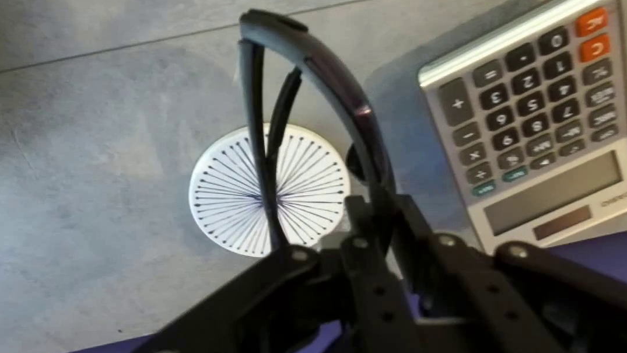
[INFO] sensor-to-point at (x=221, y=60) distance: 0.229 meters
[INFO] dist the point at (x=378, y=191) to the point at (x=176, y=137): 0.151 meters
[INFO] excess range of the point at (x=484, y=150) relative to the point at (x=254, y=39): 0.108 meters
